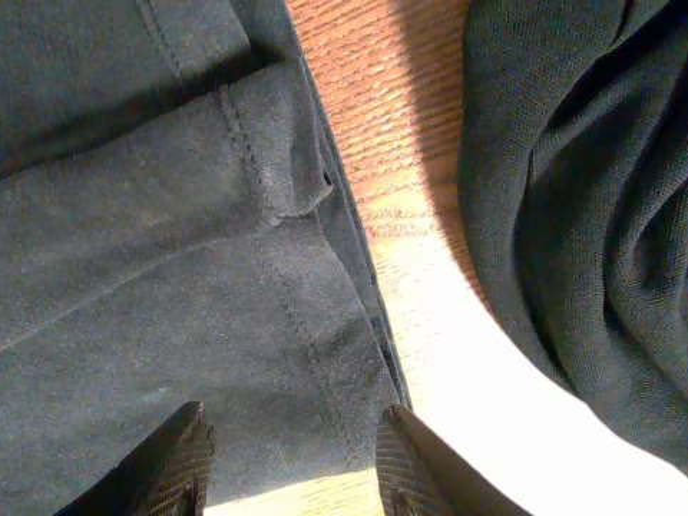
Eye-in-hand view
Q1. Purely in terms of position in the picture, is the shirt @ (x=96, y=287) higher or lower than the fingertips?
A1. Higher

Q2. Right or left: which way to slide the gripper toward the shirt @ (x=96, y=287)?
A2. Left

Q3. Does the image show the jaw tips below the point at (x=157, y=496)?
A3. No

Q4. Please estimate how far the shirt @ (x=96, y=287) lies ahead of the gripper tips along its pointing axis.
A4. 5.9 centimeters

